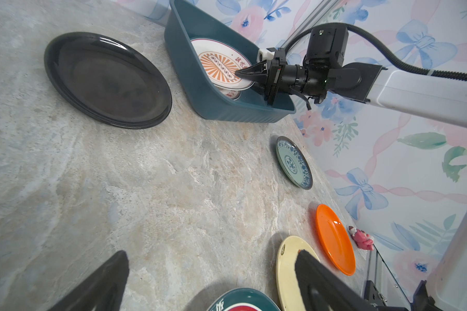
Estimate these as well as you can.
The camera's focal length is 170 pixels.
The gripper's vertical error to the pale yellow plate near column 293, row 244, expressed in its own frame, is 19cm down.
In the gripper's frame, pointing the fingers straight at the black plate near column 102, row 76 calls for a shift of 15cm to the left and 7cm up.
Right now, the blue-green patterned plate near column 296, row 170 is 45cm from the gripper tips.
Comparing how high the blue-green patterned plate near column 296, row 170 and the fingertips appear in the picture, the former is higher.
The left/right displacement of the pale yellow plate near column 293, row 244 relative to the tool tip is 14cm to the right.
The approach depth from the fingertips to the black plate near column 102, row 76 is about 20cm.
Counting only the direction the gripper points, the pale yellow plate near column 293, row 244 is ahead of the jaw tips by 16cm.
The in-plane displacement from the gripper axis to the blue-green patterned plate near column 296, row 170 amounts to 23cm to the right and 16cm down.
